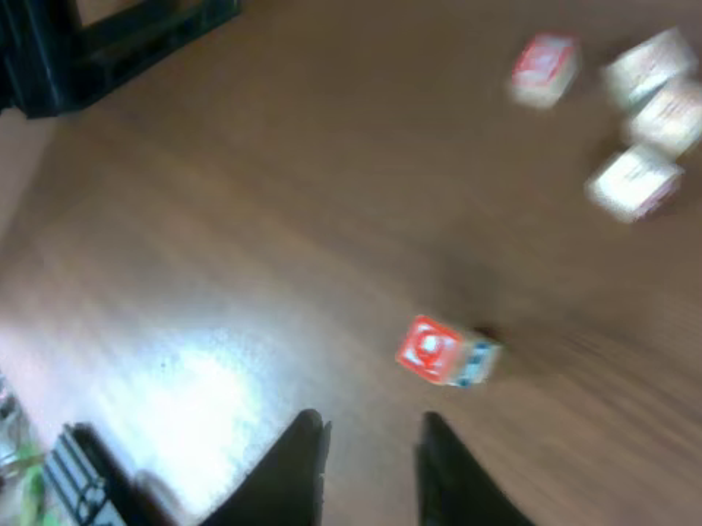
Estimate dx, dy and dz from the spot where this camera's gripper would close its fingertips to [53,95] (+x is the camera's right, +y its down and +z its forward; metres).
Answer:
(-0.103, -0.091, 0.066)

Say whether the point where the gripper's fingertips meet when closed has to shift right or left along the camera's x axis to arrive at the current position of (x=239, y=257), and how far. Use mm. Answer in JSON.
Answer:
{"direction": "left", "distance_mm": 112}

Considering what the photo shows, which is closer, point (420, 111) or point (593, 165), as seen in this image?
point (593, 165)

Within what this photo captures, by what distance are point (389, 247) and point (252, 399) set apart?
18.4 cm

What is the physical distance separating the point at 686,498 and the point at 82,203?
0.694m

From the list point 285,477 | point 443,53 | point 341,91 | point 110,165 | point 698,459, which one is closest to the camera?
point 285,477

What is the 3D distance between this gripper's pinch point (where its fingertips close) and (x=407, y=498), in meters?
0.280

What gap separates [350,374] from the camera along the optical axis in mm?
381

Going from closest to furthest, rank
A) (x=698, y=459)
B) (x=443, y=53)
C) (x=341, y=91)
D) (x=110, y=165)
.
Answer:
(x=698, y=459)
(x=443, y=53)
(x=341, y=91)
(x=110, y=165)

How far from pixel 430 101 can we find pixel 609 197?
168 millimetres

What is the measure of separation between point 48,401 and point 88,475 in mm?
147

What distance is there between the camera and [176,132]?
56.3cm

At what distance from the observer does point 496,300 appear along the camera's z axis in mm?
333

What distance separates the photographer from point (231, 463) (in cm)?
42.4

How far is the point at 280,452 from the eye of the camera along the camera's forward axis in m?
0.074

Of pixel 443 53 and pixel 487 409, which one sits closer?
pixel 487 409

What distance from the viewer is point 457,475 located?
0.216ft

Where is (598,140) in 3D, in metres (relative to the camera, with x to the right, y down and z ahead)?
(0.171, -0.084, 0.319)

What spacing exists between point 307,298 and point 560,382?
0.213 meters

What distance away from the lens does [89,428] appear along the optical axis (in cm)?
53.3

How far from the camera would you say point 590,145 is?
321 millimetres

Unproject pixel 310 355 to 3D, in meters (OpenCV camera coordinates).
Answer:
(-0.033, 0.079, 0.404)

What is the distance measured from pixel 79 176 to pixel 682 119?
0.683m

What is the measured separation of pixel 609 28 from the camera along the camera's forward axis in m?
0.330

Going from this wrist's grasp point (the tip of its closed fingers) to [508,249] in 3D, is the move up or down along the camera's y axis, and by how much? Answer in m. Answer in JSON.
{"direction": "up", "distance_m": 0.044}

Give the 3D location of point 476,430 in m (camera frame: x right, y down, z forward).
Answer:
(0.086, 0.115, 0.323)
